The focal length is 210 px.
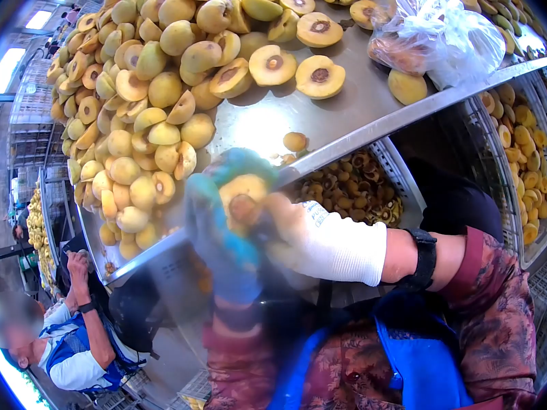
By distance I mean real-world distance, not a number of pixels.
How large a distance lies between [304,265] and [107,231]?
0.593 metres

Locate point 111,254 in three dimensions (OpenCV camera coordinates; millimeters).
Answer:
(-520, 154, 513)

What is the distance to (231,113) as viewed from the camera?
313 mm

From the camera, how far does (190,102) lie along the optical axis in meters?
0.287

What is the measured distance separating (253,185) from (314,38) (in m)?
0.233

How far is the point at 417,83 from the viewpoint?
19.8cm

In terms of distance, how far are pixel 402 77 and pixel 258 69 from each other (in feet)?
0.646

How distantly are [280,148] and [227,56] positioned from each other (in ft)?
0.545

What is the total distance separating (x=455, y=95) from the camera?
0.169 meters

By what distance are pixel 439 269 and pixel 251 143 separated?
291 millimetres

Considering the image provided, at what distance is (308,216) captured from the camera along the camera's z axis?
0.181m

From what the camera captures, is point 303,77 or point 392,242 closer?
point 392,242

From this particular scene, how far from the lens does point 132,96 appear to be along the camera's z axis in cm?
26.8

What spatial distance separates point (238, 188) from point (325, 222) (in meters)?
0.083

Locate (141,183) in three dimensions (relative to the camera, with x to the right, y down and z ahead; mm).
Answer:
(-241, -41, 326)

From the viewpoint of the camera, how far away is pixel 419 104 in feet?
0.615

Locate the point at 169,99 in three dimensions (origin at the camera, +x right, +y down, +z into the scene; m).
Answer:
(-0.178, -0.179, 0.293)

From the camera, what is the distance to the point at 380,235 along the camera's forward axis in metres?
0.169

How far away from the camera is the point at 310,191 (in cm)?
53.5
